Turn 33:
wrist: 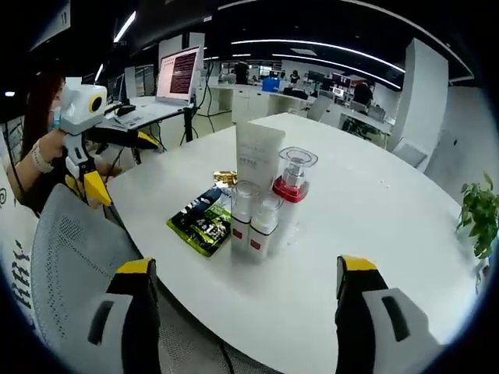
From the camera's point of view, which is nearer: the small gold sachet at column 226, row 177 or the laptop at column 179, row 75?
The small gold sachet
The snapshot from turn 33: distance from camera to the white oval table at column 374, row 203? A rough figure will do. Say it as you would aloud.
Thirty-six centimetres
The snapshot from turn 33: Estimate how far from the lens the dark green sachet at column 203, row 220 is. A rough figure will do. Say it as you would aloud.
Twenty-nine centimetres
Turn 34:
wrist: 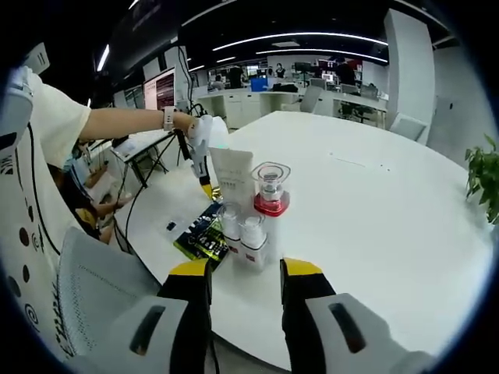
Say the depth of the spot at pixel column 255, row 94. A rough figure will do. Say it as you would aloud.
Two hundred thirty-five centimetres
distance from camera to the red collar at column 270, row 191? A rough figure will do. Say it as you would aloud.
Eighteen centimetres
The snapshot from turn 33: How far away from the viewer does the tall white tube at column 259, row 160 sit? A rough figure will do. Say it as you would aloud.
Eighteen centimetres
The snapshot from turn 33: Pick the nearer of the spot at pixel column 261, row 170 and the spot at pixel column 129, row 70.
The spot at pixel column 261, row 170
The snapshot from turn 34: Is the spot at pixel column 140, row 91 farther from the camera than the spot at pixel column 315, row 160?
Yep
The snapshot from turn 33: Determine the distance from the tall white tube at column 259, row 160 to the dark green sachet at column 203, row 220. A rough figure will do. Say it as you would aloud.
Seventeen centimetres
